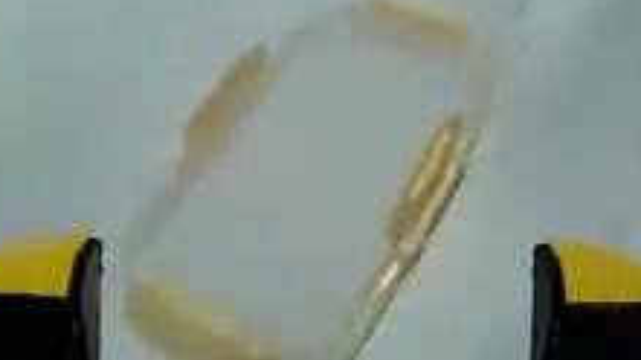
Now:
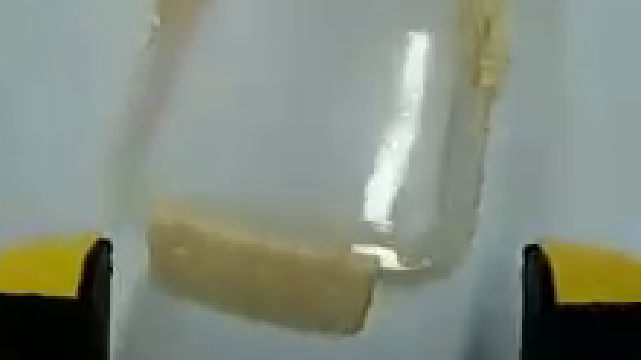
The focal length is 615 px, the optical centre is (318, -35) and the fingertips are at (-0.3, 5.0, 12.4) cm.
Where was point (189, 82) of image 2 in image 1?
[187, 211]
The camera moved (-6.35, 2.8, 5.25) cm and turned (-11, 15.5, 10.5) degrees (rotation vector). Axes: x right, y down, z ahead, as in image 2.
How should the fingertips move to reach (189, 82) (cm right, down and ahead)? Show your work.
Match in image 1: (187, 211)
Lens distortion: large, but it mostly cancels out here
Without the rotation = (187, 211) rotated by (11, -15.5, -10.5) degrees = (53, 133)
Parallax in x = 53 - 189 = -136 px
Pixels from centre = 53 - 318 = -265 px
Depth = (focal length · move right - pixels from centre · move ahead) / parallax = (615 · (-6.35) - (-265) · 5.25) / (-136) = (-3905.25 - (-1391.25)) / (-136) = -2514 / (-136) = 18.5 cm
Right of the camera = (x - centre x) · depth / focal length = (189 - 318) · 18.5 / 615 = -3.9 cm
Down from the camera = (y - centre y) · depth / focal length = (82 - (-35)) · 18.5 / 615 = 3.5 cm
From the fingertips = (right, down, depth) - fingertips = (-3.9, 3.5, 18.5) - (-0.3, 5.0, 12.4) = (-3.6, -1.5, 6.1) cm
If I closed now, would that point be between the fingertips? no
